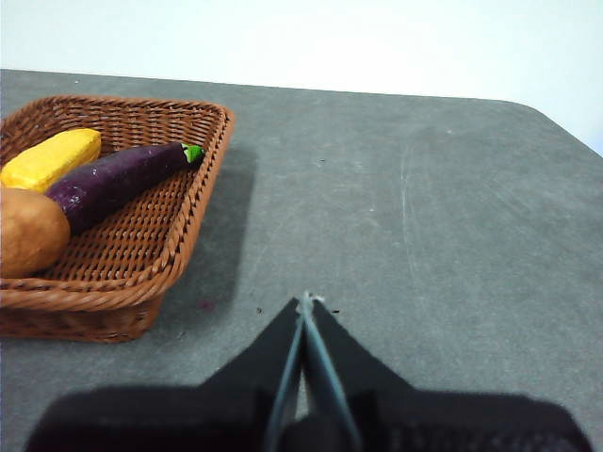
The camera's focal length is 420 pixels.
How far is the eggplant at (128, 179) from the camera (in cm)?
33.4
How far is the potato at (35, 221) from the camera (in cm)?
26.2
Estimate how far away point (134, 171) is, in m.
0.344
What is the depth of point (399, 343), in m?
0.274
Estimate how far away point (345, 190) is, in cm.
43.4
